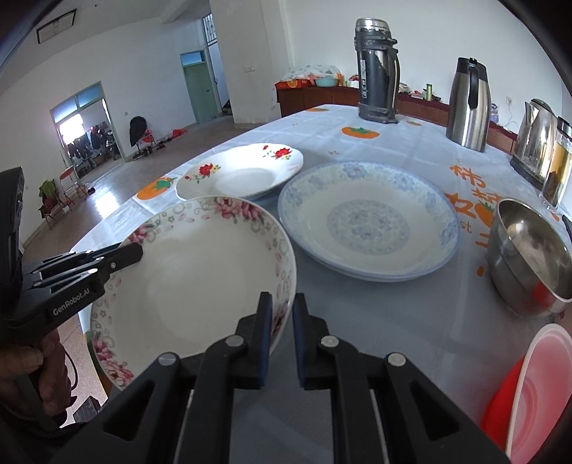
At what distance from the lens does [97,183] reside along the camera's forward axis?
3401mm

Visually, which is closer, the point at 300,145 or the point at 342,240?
the point at 342,240

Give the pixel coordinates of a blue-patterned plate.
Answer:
[368, 220]

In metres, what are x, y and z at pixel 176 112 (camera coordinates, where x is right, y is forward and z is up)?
(-2.593, 4.337, 3.321)

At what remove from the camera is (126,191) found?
2555mm

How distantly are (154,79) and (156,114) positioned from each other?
0.95m

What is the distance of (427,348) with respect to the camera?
0.11 meters

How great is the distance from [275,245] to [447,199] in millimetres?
182

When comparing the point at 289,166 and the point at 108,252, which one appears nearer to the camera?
the point at 108,252

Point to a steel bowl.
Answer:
(529,261)

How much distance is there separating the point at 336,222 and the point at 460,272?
133mm

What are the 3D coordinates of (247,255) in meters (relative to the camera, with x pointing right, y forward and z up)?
(-0.025, 0.169, -0.008)

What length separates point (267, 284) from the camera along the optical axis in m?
0.15

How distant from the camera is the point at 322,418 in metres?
0.10

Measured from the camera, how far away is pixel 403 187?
22.1 centimetres

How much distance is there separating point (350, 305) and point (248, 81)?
12.993ft

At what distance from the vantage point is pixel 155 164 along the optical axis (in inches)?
124.71

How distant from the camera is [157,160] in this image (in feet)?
10.75

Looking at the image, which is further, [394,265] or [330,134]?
[330,134]
